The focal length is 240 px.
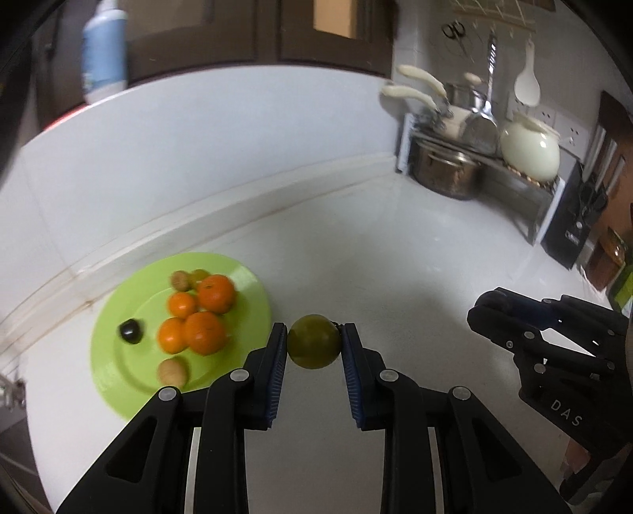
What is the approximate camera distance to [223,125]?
0.895 feet

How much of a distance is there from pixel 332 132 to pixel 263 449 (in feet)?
1.56

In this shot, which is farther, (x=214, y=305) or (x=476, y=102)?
(x=476, y=102)

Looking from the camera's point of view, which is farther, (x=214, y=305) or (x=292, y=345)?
(x=214, y=305)

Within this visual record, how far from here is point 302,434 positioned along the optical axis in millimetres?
161

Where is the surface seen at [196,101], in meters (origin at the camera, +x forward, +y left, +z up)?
(0.226, 0.148, 0.209)

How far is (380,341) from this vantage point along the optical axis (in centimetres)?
22.8

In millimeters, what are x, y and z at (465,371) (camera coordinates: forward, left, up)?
(195, -155, -106)

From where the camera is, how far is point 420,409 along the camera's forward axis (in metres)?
0.06

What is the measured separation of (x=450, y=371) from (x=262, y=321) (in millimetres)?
193

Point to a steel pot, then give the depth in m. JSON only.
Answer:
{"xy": [445, 172], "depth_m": 0.455}

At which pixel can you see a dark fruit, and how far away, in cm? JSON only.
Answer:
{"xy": [131, 331], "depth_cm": 19.3}

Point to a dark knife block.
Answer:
[574,222]

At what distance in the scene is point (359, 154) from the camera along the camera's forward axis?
48.2 cm

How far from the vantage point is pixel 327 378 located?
0.20 meters

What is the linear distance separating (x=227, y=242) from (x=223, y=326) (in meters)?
0.17

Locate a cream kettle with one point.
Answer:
(530, 150)

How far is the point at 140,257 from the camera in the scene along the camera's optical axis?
0.911ft

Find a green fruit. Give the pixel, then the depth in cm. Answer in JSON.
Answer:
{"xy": [315, 341], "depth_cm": 11.0}

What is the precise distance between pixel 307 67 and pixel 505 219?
0.54 metres

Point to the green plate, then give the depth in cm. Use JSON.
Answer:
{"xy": [119, 356], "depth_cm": 18.3}

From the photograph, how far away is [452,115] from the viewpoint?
39.5 centimetres

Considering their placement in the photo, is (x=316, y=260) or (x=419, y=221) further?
(x=419, y=221)
